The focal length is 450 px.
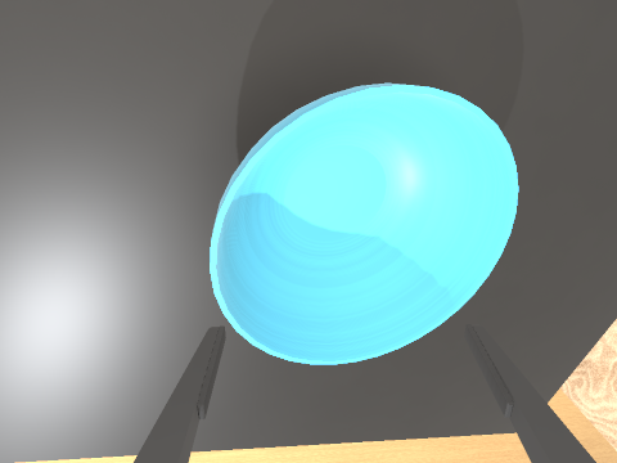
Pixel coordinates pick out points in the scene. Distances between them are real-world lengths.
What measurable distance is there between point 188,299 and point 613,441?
0.607 meters

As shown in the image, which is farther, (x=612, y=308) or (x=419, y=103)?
(x=612, y=308)

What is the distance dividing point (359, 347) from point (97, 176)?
0.181m

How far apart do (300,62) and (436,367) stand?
30.6 cm

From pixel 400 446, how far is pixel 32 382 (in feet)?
6.258

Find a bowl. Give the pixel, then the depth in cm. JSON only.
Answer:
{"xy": [363, 223], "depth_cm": 29.9}

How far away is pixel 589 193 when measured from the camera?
13.79 inches

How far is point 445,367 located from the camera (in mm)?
421

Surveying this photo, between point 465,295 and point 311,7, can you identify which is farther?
point 465,295

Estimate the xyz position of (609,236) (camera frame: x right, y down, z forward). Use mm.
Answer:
(258, 4, 386)

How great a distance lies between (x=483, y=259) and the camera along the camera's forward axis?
26.9 centimetres

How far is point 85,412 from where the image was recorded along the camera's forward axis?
325 millimetres

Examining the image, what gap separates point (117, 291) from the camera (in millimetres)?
279

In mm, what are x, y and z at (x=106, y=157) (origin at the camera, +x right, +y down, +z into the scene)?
(-105, -38, 234)

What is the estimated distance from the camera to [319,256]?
300 millimetres

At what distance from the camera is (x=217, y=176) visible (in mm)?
257

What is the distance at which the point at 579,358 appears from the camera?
0.482 m
